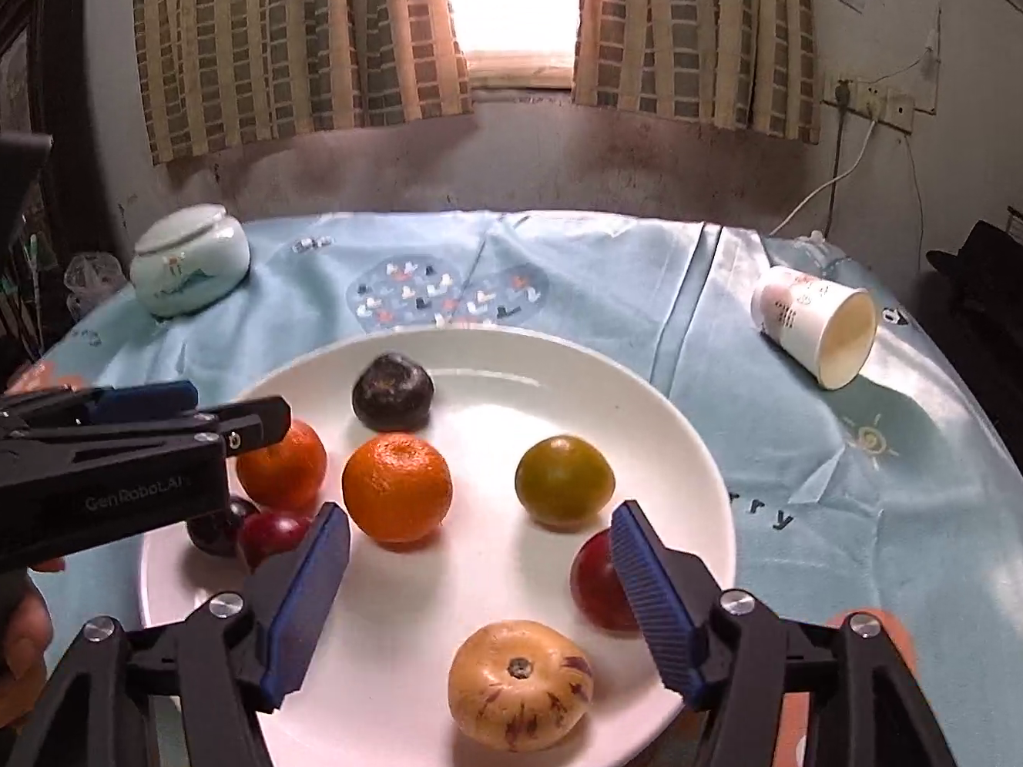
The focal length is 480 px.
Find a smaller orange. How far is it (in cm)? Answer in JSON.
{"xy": [286, 474], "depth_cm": 19.9}
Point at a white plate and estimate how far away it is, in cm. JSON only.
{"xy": [367, 741], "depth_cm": 12.8}
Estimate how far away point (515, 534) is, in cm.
20.1
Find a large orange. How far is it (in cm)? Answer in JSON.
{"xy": [397, 481], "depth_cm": 17.9}
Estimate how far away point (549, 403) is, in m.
0.257
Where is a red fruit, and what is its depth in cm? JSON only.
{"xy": [598, 592], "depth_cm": 14.2}
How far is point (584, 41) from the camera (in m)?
0.629
